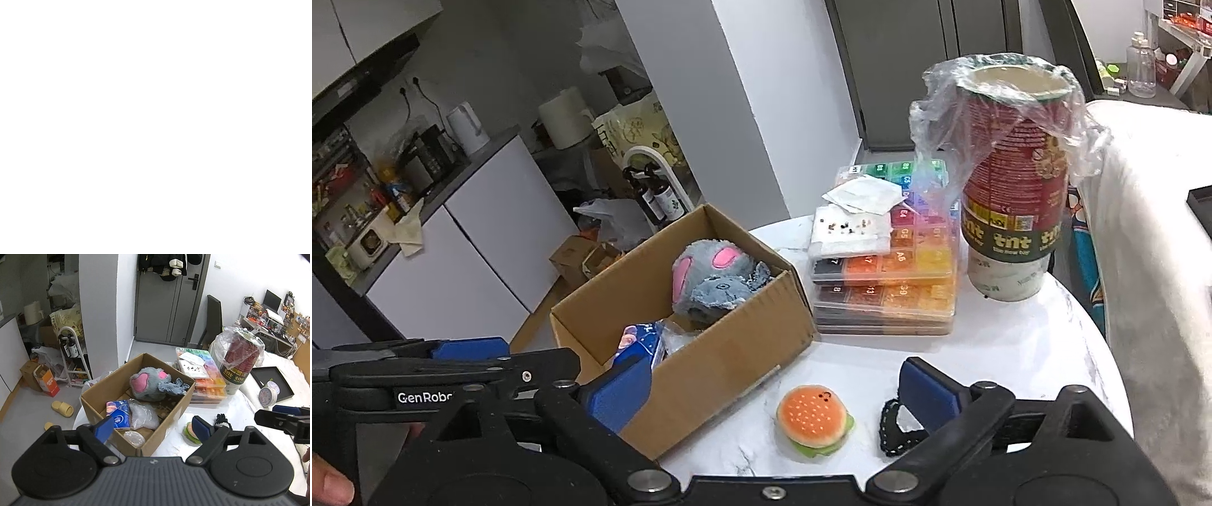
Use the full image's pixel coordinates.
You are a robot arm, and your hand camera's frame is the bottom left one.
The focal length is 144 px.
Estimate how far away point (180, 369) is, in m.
0.419
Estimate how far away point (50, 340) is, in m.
1.205
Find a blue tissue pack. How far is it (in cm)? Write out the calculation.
Position in the image: (118, 415)
Edges: (107, 415), (129, 413)
Span in pixels = √((129 − 107)² + (415 − 413)²) = 22 px
Real span ≈ 5.0 cm
Depth = focal length × real span / span in pixels = 144 × 5.0 / 22 = 32.7 cm
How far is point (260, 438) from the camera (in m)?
0.068
